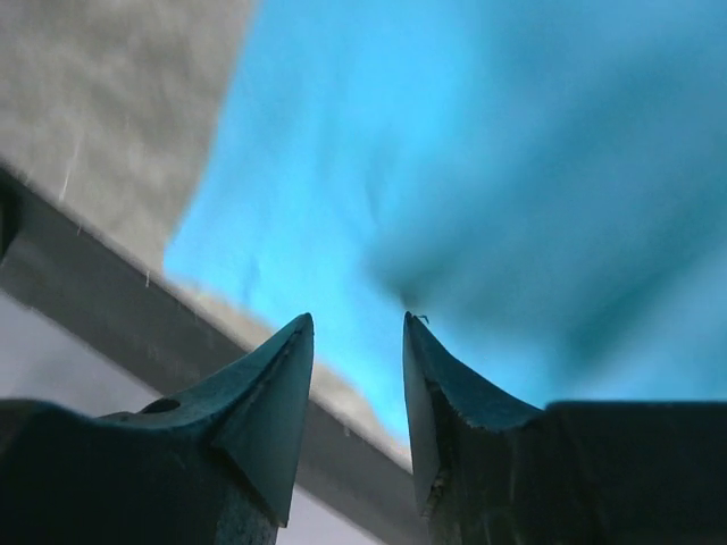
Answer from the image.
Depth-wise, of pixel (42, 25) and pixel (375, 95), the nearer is pixel (375, 95).
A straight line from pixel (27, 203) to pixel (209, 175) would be 12.8 cm long.
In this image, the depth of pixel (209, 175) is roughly 17.4 cm.
